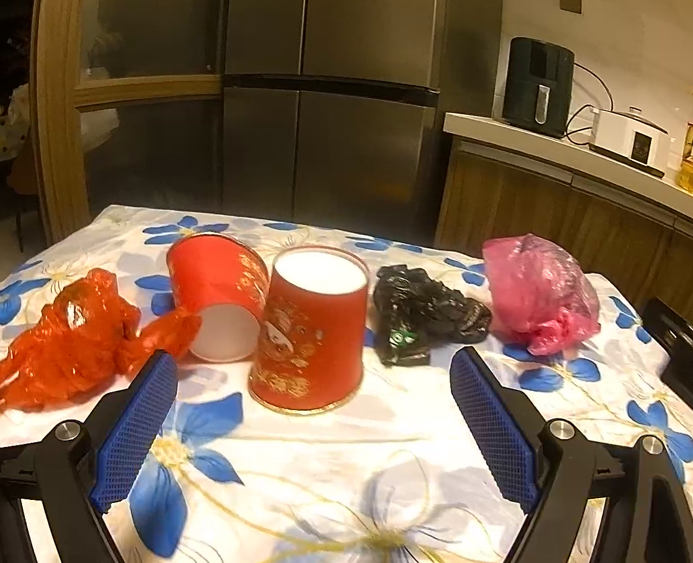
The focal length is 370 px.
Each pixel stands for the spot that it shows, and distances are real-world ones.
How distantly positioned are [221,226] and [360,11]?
2.118ft

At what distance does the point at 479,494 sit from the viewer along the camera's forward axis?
0.169 m

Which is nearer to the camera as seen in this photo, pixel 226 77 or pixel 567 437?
pixel 567 437

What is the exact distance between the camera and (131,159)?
38.01 inches

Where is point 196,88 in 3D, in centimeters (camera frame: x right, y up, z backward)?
(-48.0, 62.2, -100.2)

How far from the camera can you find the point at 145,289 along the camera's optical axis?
282 millimetres

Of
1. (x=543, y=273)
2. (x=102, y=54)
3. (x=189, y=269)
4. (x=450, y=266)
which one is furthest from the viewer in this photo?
(x=102, y=54)

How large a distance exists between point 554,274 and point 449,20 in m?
0.719

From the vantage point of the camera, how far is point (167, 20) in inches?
33.51

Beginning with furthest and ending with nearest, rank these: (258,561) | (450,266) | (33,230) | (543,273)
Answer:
(33,230) → (450,266) → (543,273) → (258,561)

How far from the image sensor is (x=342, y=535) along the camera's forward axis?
0.142 metres

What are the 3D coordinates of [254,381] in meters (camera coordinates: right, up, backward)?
(-0.056, -0.062, -0.216)

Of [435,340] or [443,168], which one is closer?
[435,340]

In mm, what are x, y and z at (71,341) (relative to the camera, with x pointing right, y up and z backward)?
(-147, -35, -156)

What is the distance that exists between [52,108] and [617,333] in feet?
4.015

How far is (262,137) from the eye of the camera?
100.7cm

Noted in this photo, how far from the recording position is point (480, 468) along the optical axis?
18.4cm

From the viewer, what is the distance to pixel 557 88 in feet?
2.874

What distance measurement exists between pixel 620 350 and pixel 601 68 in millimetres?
1172

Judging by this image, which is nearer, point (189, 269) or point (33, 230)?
point (189, 269)

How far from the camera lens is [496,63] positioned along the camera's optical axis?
1090 millimetres

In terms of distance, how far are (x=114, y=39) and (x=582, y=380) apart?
1.255 m

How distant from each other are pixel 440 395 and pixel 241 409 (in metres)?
0.128
